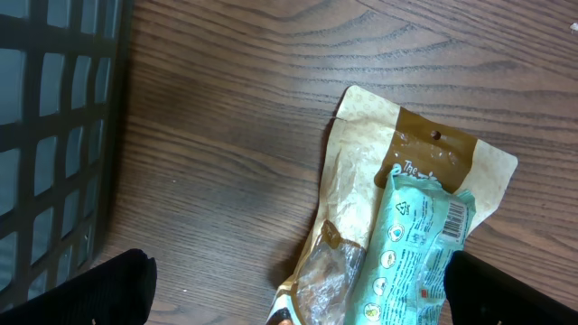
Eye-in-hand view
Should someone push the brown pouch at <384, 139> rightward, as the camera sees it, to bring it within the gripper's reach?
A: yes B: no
B
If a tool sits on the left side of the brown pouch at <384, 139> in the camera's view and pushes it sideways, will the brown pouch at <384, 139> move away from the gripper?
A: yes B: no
A
